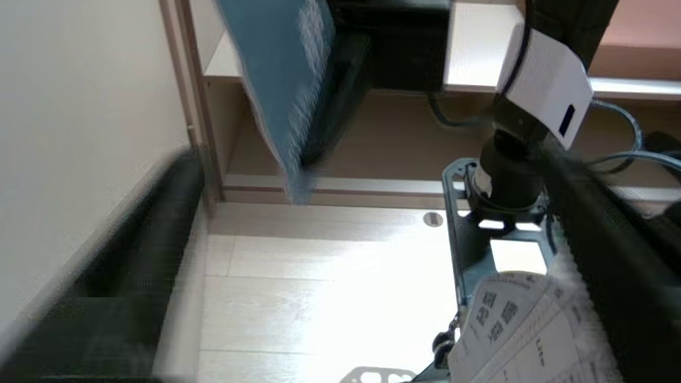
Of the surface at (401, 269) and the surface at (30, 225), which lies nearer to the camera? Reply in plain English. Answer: The surface at (30, 225) is nearer.
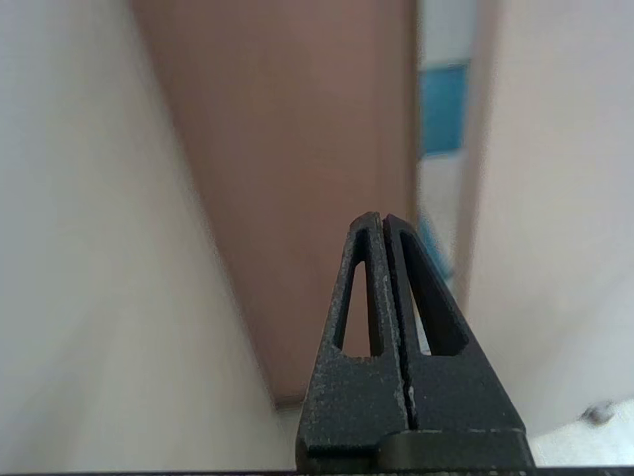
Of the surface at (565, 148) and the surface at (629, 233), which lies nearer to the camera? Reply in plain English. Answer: The surface at (565, 148) is nearer.
